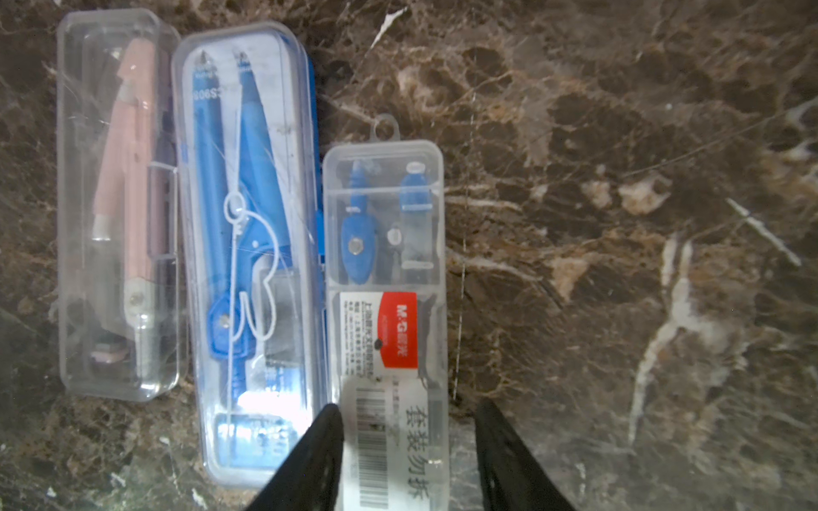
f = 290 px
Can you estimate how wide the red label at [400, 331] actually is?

1.3 cm

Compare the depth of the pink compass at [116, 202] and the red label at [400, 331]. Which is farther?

The pink compass

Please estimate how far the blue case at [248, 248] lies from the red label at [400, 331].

6.1 cm

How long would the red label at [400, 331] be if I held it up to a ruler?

2.3 cm

